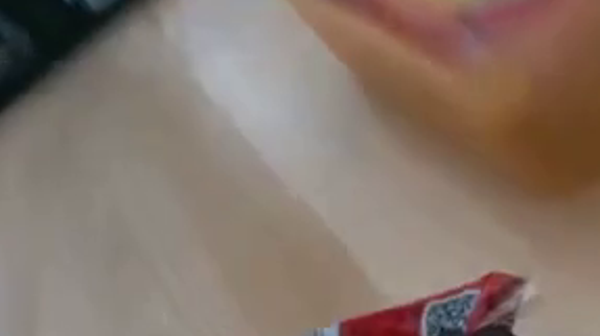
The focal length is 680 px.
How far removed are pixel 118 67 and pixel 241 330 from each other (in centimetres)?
34.1

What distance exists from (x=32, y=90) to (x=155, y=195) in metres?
0.32

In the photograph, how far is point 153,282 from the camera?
313 millimetres

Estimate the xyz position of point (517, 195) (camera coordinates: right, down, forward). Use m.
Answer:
(0.074, 0.009, 0.222)

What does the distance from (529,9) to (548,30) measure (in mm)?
16

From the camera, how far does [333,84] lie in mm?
342

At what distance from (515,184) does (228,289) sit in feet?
0.40

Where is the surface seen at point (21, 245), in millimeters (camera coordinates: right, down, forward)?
(-160, 47, 418)

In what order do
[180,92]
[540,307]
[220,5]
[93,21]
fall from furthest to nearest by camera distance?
[93,21]
[220,5]
[180,92]
[540,307]

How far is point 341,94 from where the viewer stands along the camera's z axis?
33.1cm

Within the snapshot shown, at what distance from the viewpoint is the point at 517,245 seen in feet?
0.68

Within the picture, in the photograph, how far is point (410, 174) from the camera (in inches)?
10.35

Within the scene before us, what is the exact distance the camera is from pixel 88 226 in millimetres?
386

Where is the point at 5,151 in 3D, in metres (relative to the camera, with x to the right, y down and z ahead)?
(-0.225, -0.011, 0.564)

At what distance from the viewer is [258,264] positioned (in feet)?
0.92

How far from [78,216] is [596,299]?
1.005 ft

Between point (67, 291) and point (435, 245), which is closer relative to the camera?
point (435, 245)

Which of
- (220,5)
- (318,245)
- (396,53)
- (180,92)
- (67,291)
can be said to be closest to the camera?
(396,53)

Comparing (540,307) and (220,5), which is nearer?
(540,307)

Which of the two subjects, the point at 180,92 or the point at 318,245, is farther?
the point at 180,92

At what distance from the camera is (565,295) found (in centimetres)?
18.5

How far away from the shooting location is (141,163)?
403 mm

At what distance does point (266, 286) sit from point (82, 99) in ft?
1.08
